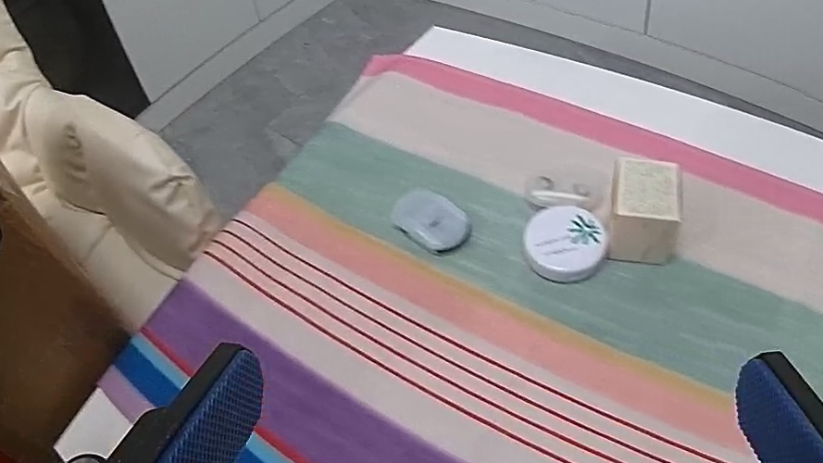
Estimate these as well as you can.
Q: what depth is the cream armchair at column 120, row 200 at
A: roughly 0.417 m
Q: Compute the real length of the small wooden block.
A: roughly 0.069 m
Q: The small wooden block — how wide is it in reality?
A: roughly 0.044 m
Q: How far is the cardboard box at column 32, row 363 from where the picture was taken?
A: roughly 0.277 m
